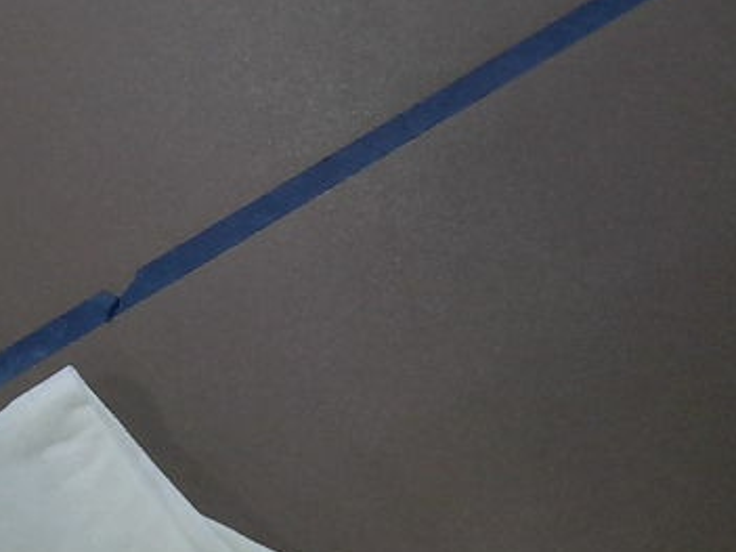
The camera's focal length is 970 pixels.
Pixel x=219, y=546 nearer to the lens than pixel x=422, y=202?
Yes
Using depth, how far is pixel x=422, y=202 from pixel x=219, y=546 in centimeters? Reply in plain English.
~11.5 cm
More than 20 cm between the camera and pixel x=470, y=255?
Yes
